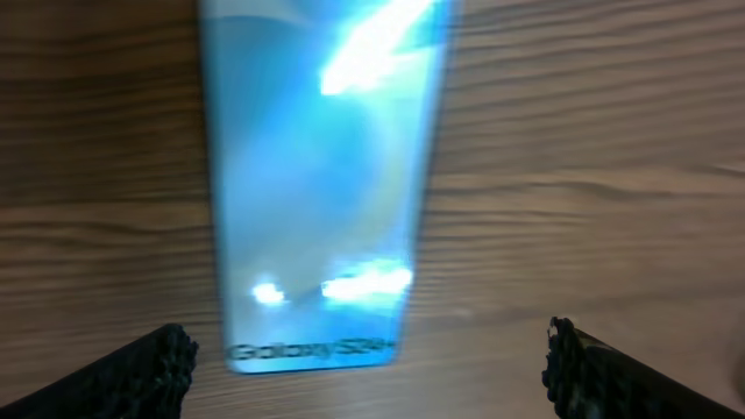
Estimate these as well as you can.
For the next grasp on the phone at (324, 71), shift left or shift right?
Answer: Left.
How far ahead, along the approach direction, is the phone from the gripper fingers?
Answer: 5.7 centimetres.
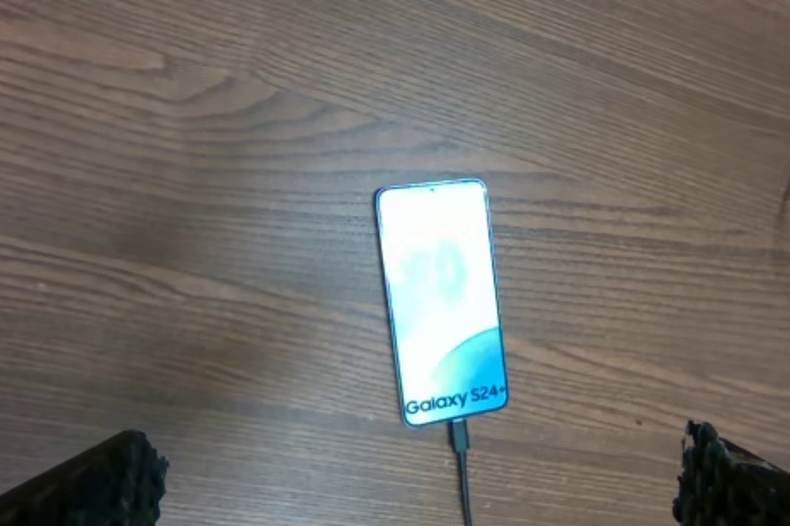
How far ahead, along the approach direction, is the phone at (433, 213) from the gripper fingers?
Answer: 26.7 centimetres.
